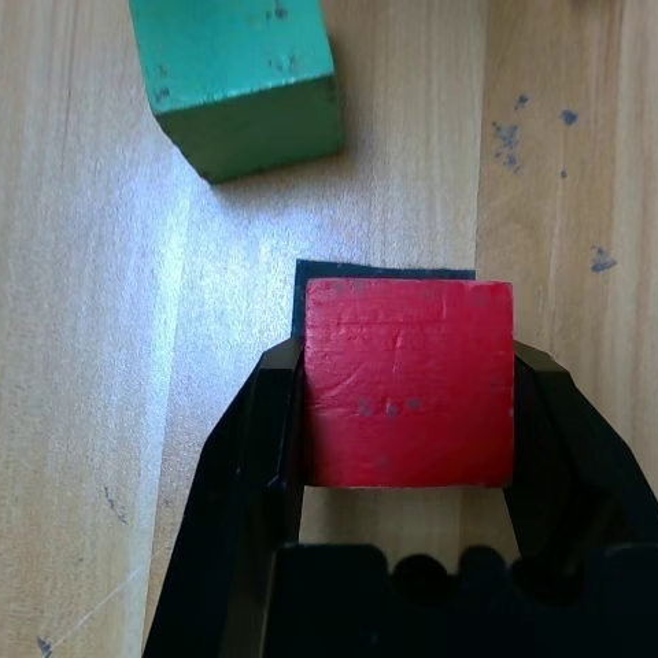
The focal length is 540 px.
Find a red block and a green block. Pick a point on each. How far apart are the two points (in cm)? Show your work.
Red block: at (409, 359), depth ≈ 10.8 cm
Green block: at (239, 71), depth ≈ 12.1 cm
Offset across the image ≈ 7.4 cm
Depth offset = 12.1 − 10.8 = 1.3 cm
Total distance = √(offset across the image² + depth offset²) = √(7.4² + 1.3²) = 7.5 cm
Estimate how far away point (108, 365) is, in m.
0.148
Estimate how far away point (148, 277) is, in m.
0.152
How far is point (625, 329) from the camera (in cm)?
14.8
